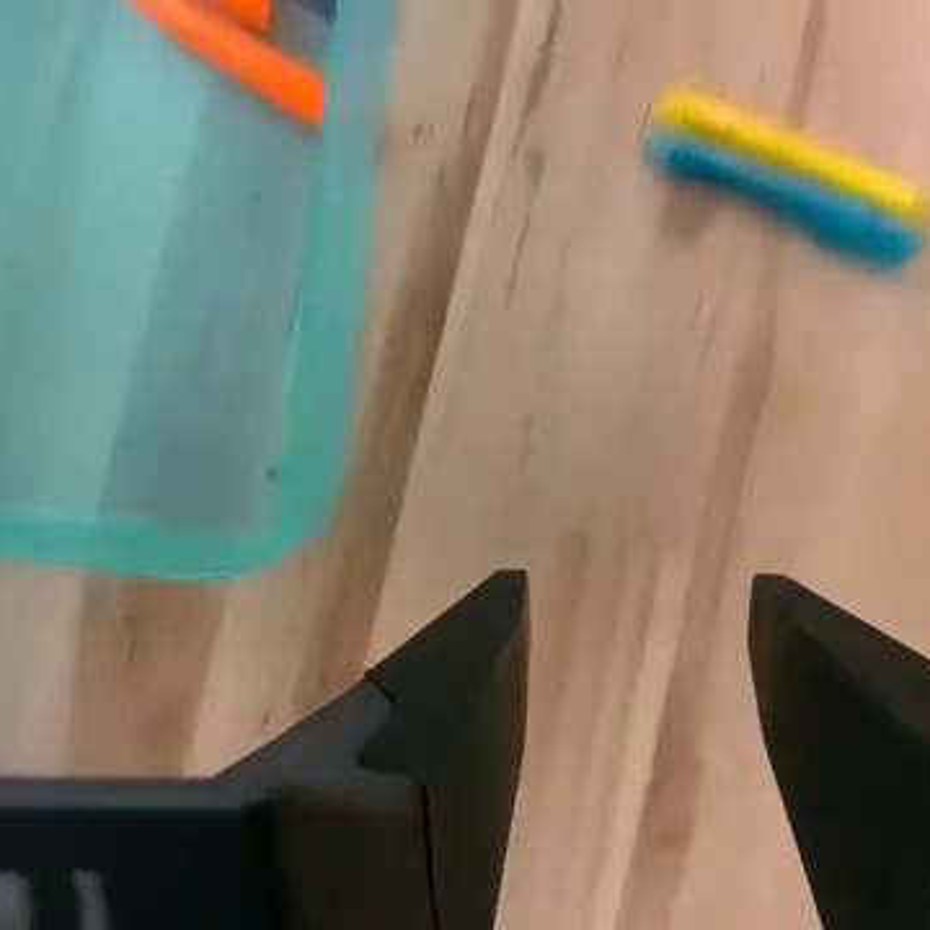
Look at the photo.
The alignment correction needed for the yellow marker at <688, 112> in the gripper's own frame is 2.3 centimeters right and 7.2 centimeters up.
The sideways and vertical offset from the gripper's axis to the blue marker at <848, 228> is 7.0 centimeters right and 3.9 centimeters up.
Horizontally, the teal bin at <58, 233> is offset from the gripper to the left.
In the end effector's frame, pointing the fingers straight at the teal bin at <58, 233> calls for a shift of 16.7 centimeters left and 3.8 centimeters up.
